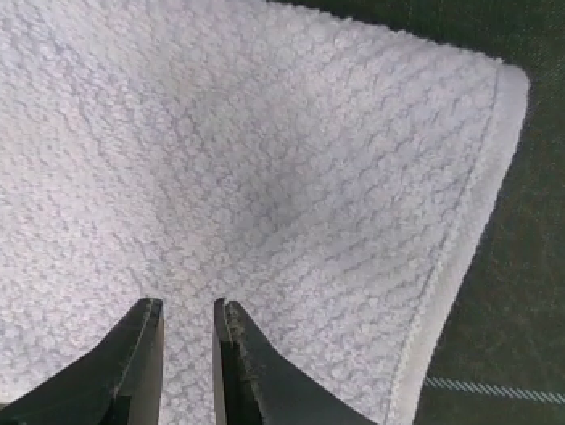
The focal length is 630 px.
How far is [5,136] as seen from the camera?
0.163 metres

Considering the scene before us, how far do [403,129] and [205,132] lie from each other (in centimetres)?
4.8

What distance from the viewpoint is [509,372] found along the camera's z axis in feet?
0.592

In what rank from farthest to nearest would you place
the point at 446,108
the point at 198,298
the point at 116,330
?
the point at 198,298
the point at 446,108
the point at 116,330

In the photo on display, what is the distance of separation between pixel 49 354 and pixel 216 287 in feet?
0.180

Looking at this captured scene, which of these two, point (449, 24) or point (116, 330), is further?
point (449, 24)

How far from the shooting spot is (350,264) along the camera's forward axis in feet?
0.527

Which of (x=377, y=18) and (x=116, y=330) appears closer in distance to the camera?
(x=116, y=330)

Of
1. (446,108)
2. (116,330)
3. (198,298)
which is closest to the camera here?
(116,330)

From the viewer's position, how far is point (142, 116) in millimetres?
159

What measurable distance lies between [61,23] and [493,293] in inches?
5.22

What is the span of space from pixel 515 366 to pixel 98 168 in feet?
0.412

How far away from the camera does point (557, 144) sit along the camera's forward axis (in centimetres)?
16.5

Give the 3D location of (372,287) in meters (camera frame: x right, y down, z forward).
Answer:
(0.022, 0.019, 0.161)

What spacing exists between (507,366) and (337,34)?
0.332 ft

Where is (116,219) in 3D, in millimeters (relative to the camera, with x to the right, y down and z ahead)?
(-45, 2, 166)

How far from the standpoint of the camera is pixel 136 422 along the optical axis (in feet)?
0.294

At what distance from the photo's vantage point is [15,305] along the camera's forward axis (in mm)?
174

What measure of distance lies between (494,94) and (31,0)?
0.372 feet

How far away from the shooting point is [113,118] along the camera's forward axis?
159 millimetres

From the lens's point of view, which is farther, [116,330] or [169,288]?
[169,288]

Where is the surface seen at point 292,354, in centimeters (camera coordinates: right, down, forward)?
(0.2, 3.8, 16.8)

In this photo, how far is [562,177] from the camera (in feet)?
0.548
